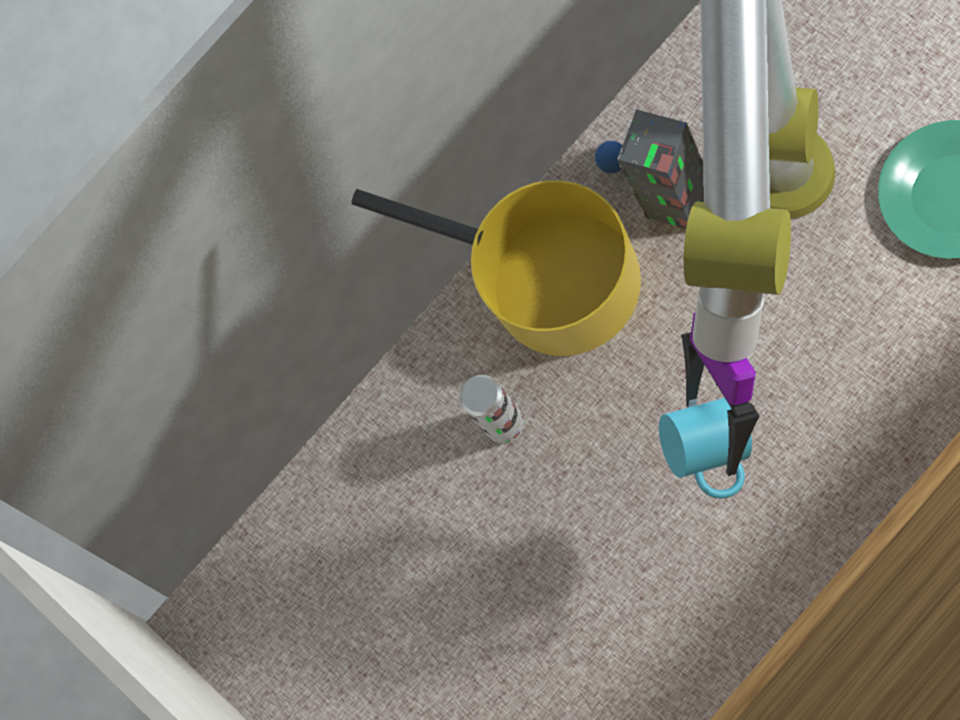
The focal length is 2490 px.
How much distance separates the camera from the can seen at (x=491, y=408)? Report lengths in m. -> 3.05 meters
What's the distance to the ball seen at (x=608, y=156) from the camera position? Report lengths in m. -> 3.21 meters
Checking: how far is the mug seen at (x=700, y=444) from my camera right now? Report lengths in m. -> 2.82 meters
